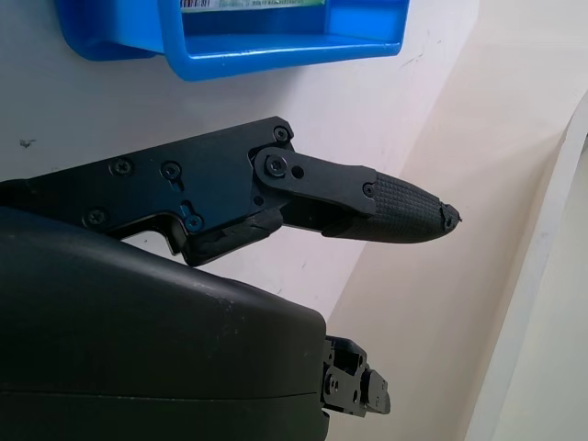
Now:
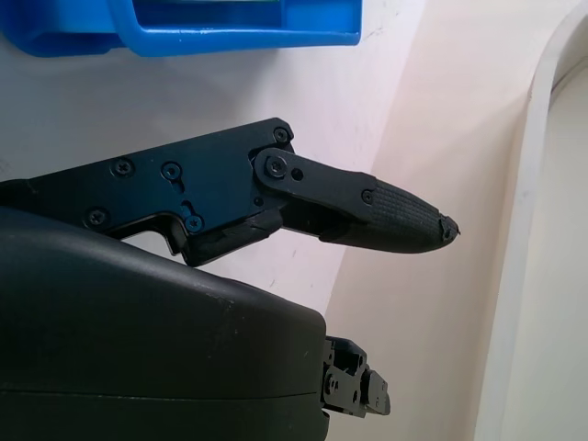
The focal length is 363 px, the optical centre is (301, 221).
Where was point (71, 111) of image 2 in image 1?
[121, 124]
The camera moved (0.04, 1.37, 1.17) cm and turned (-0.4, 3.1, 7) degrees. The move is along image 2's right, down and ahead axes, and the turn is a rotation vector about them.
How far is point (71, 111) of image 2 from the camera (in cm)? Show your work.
Match in image 1: (121, 124)
Lens distortion: small
With the camera's turn undone = (121, 124) rotated by (0.4, -3.1, -7) degrees = (84, 143)
Disparity in y = 143 - 111 = 32 px
Pixels from centre = 143 - 221 = -78 px
Depth = (focal length · move down - pixels from centre · move ahead) / disparity = (363 · 1.37 - (-78) · 1.17) / 32 = (497.31 - (-91.26)) / 32 = 588.57 / 32 = 18.4 cm
